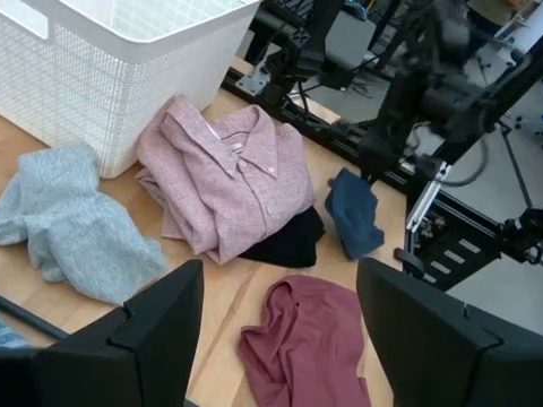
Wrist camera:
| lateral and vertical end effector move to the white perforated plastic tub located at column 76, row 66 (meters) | left 0.191, up 0.064 |
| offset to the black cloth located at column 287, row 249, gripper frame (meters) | right 0.051, down 0.181, forward 0.378 |
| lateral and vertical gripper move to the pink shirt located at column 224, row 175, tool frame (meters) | left 0.037, down 0.070 |
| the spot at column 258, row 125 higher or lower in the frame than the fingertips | higher |
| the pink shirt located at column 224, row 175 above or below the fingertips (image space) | above |
